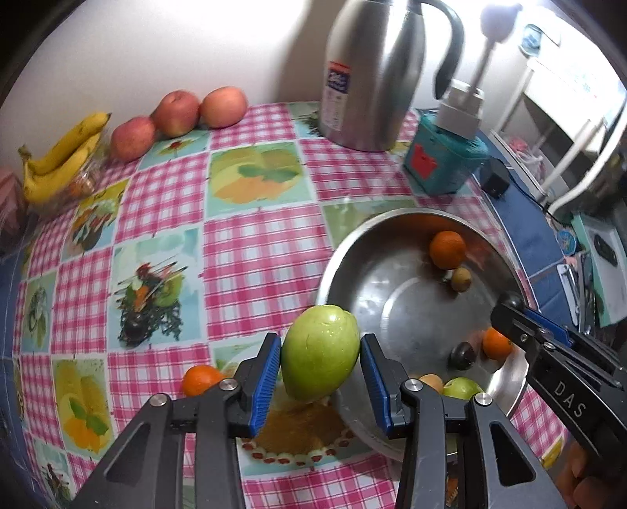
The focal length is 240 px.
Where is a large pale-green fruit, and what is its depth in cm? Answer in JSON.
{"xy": [321, 345], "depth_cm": 10.1}
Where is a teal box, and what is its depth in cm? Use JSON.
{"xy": [441, 159], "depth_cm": 22.5}
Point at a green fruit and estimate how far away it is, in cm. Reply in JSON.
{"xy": [460, 387], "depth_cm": 15.6}
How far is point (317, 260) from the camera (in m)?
0.22
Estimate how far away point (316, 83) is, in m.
0.32
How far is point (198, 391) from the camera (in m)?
0.14
